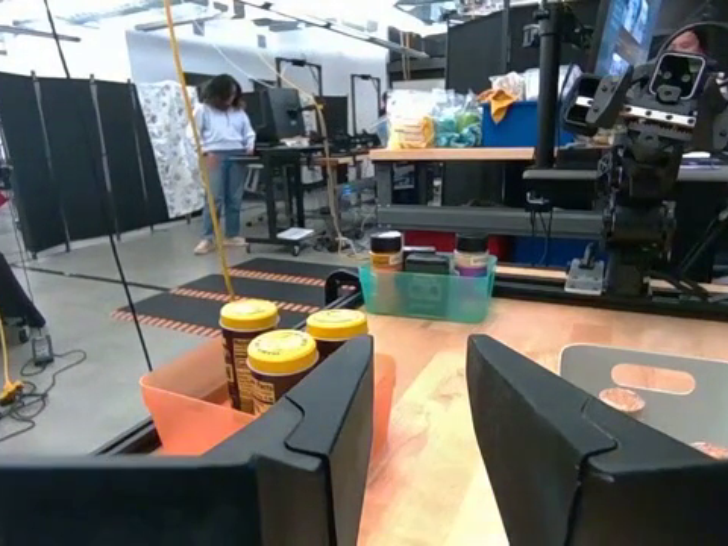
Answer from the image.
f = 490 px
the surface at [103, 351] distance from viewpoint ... 265.0cm
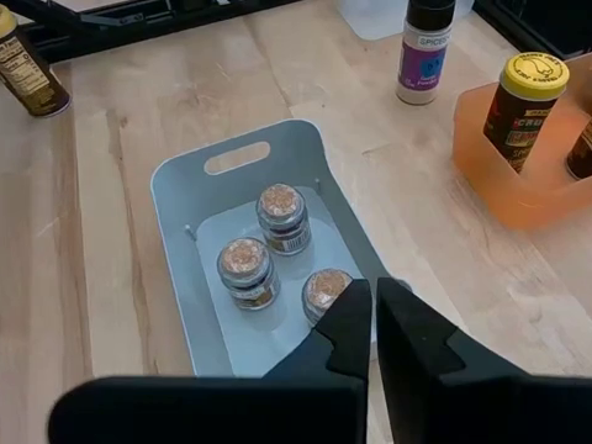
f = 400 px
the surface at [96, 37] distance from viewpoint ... 54.1cm
